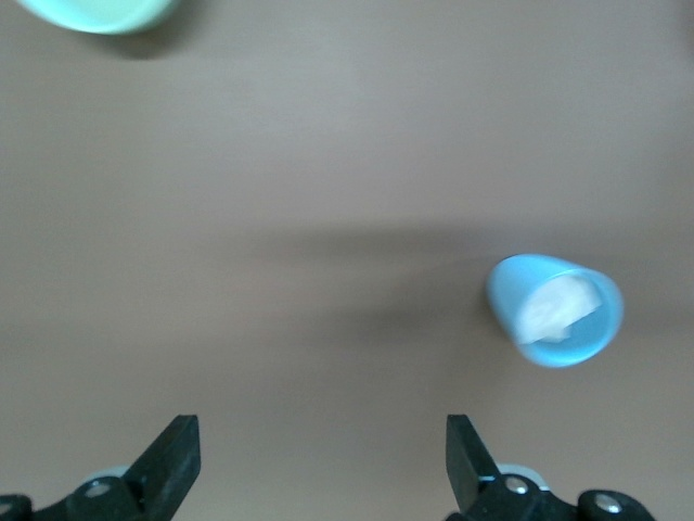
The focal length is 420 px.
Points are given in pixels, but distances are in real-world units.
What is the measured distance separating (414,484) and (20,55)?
22.79 inches

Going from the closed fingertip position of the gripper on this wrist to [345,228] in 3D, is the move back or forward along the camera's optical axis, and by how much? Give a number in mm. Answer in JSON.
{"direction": "forward", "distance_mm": 242}

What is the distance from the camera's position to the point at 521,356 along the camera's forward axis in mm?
445

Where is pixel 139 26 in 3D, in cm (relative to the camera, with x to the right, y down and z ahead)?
(-16.7, -18.9, 33.0)

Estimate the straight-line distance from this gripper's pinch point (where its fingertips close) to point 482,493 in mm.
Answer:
74

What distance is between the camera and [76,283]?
415 millimetres

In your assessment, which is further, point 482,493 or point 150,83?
point 150,83

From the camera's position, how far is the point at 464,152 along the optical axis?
1.278ft

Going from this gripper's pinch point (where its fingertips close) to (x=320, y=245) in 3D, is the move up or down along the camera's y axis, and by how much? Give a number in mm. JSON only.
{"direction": "up", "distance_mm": 81}

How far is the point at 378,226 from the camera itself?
406 mm

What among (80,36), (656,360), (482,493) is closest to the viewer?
(482,493)

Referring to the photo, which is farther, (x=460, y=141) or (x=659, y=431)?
(x=659, y=431)

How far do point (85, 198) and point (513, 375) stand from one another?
1.532 ft

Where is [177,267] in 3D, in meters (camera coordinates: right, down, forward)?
(-0.171, 0.002, 0.413)

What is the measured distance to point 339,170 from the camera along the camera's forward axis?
39.2 centimetres

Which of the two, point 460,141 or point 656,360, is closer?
point 460,141

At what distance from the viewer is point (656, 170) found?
0.397 metres

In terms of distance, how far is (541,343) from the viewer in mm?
358

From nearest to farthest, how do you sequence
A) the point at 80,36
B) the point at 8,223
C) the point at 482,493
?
the point at 482,493 < the point at 80,36 < the point at 8,223

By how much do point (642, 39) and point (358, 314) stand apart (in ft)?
1.171

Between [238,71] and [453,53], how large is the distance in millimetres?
190

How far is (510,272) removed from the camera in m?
0.377

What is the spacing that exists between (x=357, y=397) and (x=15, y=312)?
361mm

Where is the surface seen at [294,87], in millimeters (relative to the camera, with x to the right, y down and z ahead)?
(-50, -158, 372)

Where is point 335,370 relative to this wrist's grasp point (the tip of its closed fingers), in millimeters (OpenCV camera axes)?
(-5, 49, 281)

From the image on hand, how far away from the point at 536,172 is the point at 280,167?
0.790ft

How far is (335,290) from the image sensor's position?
1.385 ft
